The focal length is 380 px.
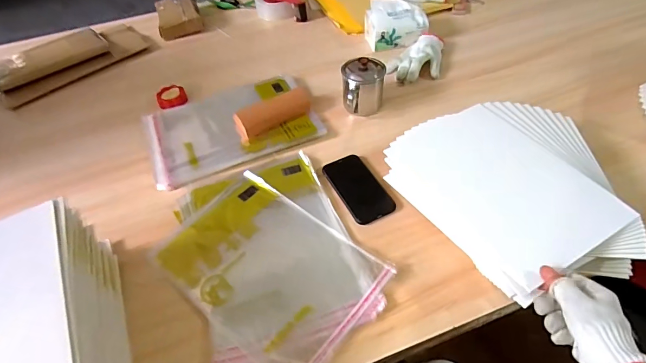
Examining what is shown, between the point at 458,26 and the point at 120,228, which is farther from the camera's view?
the point at 458,26

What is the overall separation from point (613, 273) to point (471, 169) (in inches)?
9.33

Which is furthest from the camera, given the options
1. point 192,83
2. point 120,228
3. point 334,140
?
point 192,83

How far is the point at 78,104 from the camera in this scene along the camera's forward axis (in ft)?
2.972

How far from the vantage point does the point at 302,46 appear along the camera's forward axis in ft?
3.314

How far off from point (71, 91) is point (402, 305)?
3.042ft

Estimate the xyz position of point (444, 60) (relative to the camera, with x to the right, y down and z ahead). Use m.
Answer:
(0.287, -0.287, 0.910)

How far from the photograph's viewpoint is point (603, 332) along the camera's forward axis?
37.3 centimetres

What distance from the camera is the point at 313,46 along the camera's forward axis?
39.49 inches

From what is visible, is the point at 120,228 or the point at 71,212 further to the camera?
the point at 120,228

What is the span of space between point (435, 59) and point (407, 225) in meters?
0.446

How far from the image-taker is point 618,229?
49.3cm

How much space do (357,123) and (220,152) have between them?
0.290 meters

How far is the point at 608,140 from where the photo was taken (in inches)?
28.39

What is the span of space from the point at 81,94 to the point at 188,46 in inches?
11.45

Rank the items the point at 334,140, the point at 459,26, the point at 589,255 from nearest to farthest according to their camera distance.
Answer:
1. the point at 589,255
2. the point at 334,140
3. the point at 459,26

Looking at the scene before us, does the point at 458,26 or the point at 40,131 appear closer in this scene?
the point at 40,131

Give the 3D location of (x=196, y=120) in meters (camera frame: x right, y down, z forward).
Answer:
(-0.273, -0.132, 0.829)

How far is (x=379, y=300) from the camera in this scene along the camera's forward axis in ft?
1.795

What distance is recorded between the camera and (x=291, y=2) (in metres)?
1.065

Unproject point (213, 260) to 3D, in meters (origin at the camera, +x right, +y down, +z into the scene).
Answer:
(-0.171, 0.123, 0.601)

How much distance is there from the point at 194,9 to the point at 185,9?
0.136ft

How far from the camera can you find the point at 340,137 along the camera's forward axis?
0.785m
